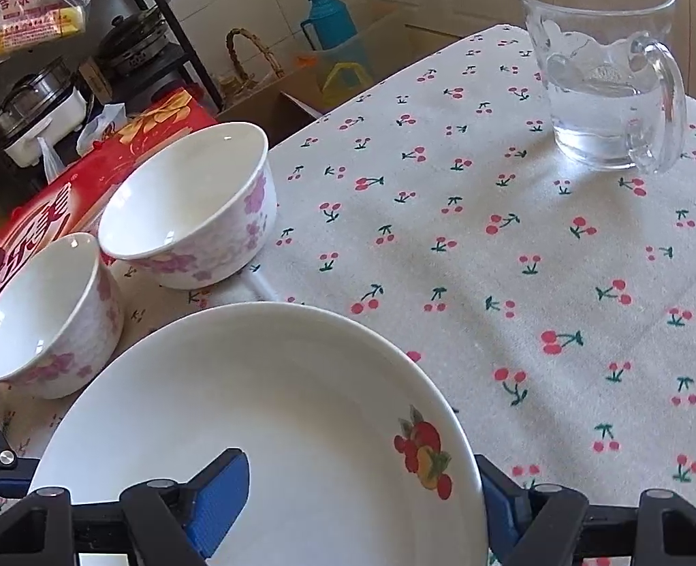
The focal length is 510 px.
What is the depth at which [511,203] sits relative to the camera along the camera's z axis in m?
0.253

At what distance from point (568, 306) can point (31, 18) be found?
4.026ft

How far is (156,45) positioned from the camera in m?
1.252

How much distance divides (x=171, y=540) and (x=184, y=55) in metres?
1.370

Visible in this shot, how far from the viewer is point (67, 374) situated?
245mm

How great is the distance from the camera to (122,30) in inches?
46.82

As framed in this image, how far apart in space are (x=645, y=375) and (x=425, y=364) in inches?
3.63

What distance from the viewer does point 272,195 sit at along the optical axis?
0.904 feet

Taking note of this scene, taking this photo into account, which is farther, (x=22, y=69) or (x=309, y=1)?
(x=309, y=1)

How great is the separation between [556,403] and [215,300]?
185mm

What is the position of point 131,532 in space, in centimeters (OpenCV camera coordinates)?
(-3.6, 4.0, 7.1)

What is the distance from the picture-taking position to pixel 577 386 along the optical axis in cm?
17.9

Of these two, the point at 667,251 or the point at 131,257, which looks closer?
the point at 667,251

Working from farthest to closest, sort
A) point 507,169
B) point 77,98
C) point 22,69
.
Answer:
point 22,69 > point 77,98 > point 507,169

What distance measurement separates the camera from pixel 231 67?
1.570 metres

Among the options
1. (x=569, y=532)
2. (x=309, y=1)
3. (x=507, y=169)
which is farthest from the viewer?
(x=309, y=1)

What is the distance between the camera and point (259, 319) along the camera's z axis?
0.553 feet

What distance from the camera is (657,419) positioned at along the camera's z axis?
15.8 centimetres

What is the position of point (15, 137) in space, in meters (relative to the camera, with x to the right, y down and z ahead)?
(-0.811, -0.383, 1.020)

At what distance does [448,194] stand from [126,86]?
125.4 centimetres

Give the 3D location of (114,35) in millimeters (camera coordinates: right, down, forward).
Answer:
(-647, -714, 1195)

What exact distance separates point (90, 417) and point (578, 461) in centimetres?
18.0

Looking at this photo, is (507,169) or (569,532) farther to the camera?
(507,169)
